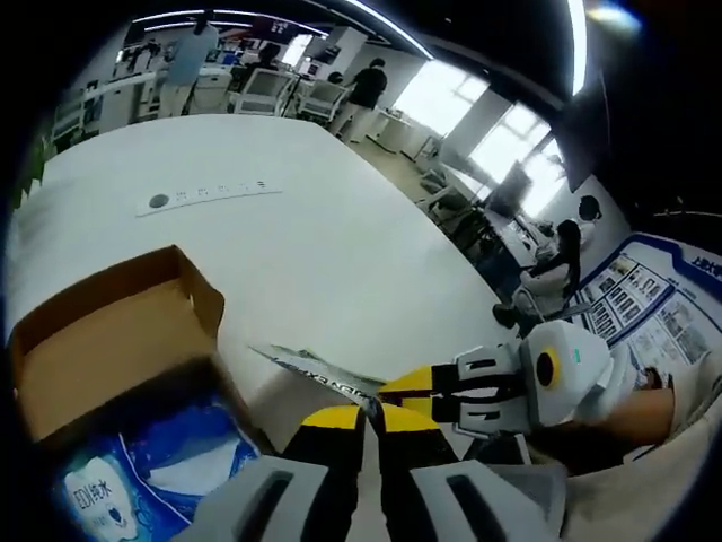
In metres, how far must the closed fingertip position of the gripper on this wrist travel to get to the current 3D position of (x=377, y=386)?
0.085

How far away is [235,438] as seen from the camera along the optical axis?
133 millimetres

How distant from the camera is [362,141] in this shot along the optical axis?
12.041 feet

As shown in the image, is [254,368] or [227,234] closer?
[254,368]

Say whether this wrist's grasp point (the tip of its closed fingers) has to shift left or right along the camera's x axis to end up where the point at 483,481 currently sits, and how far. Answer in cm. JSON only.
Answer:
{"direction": "right", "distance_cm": 3.2}

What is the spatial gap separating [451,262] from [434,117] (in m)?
4.566

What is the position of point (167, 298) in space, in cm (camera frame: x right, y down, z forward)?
(-20.5, 0.4, 17.3)

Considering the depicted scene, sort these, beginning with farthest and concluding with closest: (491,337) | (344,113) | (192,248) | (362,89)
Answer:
(344,113), (362,89), (491,337), (192,248)

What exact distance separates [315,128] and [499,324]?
1.007 meters

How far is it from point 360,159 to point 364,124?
3.031 metres

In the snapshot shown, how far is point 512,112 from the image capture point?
267.8 centimetres

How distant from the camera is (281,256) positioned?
33.1 centimetres

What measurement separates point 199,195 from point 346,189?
1.191ft

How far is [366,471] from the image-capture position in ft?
0.684

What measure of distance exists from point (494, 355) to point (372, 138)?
15.524 ft

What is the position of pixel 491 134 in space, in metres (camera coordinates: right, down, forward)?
(2.119, -2.833, 3.136)

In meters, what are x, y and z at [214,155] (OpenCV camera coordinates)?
(-0.369, -0.325, 0.395)

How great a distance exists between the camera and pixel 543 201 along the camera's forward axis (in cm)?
295.0

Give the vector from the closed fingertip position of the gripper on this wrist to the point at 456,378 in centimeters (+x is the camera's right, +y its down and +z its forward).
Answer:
(7.0, 1.8, 5.1)

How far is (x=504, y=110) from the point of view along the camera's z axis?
8.978 ft

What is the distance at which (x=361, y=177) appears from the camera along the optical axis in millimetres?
661

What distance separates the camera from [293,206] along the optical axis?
16.47 inches

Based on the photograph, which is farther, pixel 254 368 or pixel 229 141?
pixel 229 141

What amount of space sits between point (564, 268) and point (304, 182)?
1.439m

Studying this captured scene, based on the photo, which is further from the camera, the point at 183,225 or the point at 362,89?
the point at 362,89

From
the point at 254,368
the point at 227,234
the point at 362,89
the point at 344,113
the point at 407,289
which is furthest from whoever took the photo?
the point at 344,113

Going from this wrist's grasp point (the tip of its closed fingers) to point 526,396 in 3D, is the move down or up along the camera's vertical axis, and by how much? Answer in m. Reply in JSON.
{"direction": "down", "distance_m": 0.031}
